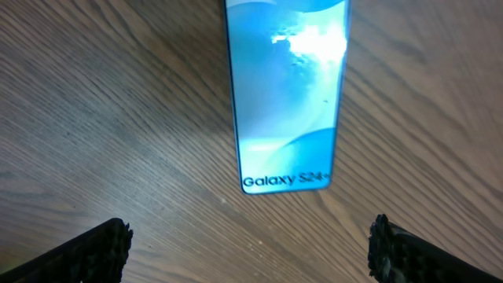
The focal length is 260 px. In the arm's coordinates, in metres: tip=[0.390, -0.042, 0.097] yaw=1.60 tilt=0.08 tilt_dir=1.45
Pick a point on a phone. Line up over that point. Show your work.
Phone: at (288, 34)
Going straight down, the gripper lands at: (239, 126)
Offset right in the picture ≈ 0.030 m
Offset up in the picture ≈ 0.061 m
Picture right, in the arm's axes = (cos(yaw), sin(yaw)) = (cos(1.60), sin(1.60)) = (-0.029, 1.000)
Picture up, in the arm's axes = (-sin(yaw), cos(yaw)) = (-1.000, -0.029)
Move = offset right × picture right + offset up × picture up = 0.030 × (-0.029, 1.000) + 0.061 × (-1.000, -0.029) = (-0.062, 0.028) m
New position = tip + move = (0.390, -0.042) + (-0.062, 0.028) = (0.328, -0.014) m
Distance to move = √((-0.062)² + 0.028²) = 0.068 m
Lined up to begin with (within 0.02 m)? 0.068 ≥ 0.02, so no
